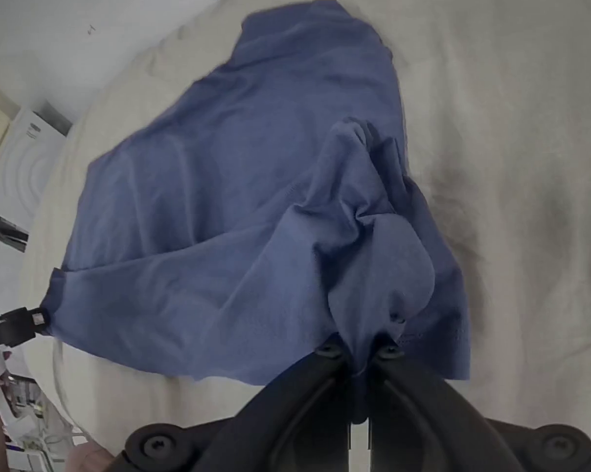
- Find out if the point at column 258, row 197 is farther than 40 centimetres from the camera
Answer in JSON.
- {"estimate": false}
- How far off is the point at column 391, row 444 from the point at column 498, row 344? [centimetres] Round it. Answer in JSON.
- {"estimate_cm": 9}
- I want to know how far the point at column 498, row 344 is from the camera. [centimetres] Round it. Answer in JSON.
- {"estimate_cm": 12}
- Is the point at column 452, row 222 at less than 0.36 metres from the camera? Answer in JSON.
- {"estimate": true}
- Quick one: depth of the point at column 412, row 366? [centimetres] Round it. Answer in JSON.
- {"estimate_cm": 8}
